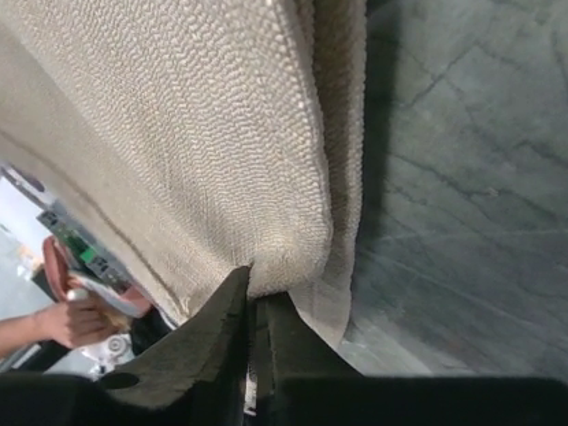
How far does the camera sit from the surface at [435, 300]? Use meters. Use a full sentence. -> From where the picture was taken, the surface at [435, 300] is about 0.11 m away.
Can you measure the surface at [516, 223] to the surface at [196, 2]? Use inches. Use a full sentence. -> The actual distance between the surface at [516, 223] and the surface at [196, 2] is close to 2 in.
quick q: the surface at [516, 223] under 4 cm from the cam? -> No.
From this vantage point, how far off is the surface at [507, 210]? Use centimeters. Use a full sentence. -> The distance from the camera to the surface at [507, 210] is 7 cm.
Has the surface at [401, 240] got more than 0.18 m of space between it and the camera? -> No.
